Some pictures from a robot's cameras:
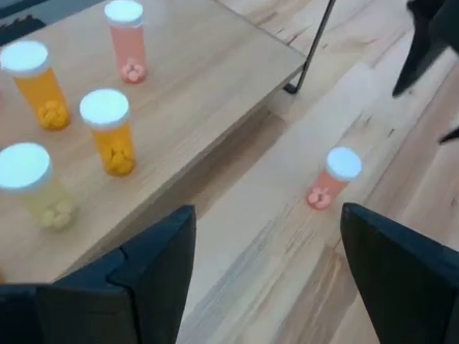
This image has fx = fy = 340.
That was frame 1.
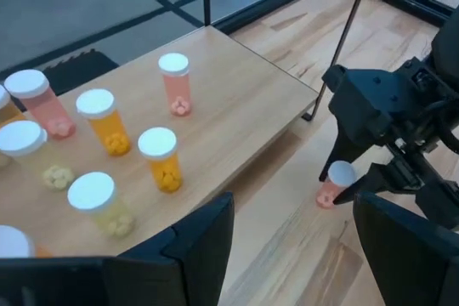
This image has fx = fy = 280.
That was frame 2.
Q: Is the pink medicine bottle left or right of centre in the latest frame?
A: left
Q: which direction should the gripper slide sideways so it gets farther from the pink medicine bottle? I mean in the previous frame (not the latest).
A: left
